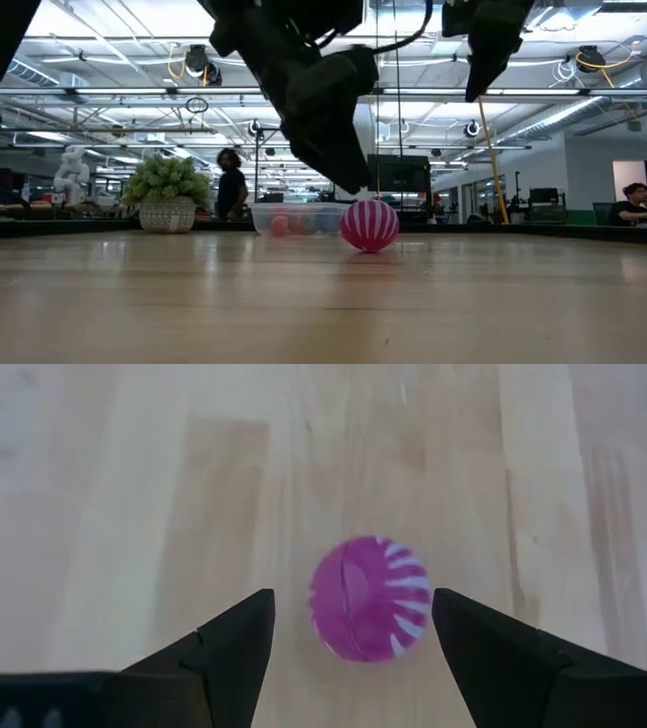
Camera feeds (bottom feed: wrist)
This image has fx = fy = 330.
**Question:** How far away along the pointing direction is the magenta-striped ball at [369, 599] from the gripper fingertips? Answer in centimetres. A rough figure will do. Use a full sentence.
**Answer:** Moving straight along its axis, the tool tip reaches the level of the magenta-striped ball at [369, 599] after 2 centimetres.

